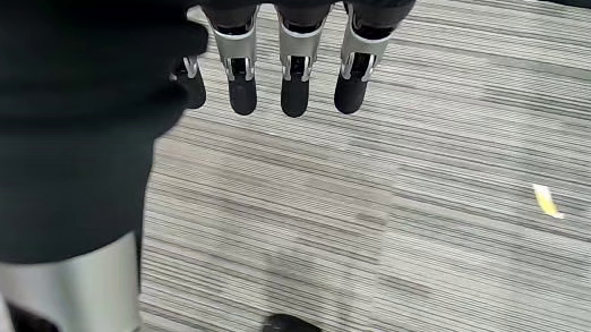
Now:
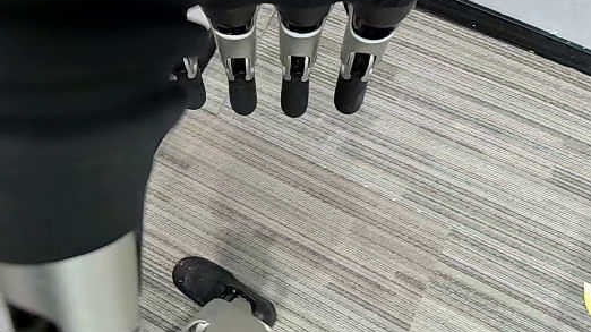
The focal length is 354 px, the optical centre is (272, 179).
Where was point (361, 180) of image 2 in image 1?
[308, 139]
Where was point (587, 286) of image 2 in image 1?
[539, 187]
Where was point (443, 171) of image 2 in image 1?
[381, 113]
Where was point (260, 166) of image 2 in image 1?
[214, 147]
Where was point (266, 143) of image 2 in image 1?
[215, 125]
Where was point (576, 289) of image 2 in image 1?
[528, 192]
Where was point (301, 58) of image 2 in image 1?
on the gripper
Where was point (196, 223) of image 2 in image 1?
[165, 212]
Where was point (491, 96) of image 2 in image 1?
[413, 35]
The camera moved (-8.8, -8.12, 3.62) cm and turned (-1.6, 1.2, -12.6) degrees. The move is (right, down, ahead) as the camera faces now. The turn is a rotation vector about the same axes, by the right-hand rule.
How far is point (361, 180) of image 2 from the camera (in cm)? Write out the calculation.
Match in image 1: (308, 139)
Lens distortion: small
With the camera's turn undone = (308, 139) rotated by (1.6, -1.2, 12.6) degrees = (310, 137)
Shift in x = 310 − 361 = -51 px
Pixels from centre = 310 − 272 = 38 px
Depth = (focal length × move right − pixels from centre × move ahead) / shift = (354 × (-8.8) − 38 × 3.62) / (-51) = (-3115.2 − 137.56) / (-51) = -3252.76 / (-51) = 63.8 cm
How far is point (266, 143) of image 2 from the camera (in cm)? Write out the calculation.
Match in image 1: (215, 125)
Lens distortion: small
With the camera's turn undone = (215, 125) rotated by (1.6, -1.2, 12.6) degrees = (221, 103)
Shift in x = 221 − 266 = -45 px
Pixels from centre = 221 − 272 = -51 px
Depth = (focal length × move right − pixels from centre × move ahead) / shift = (354 × (-8.8) − (-51) × 3.62) / (-45) = (-3115.2 − (-184.62)) / (-45) = -2930.58 / (-45) = 65.1 cm
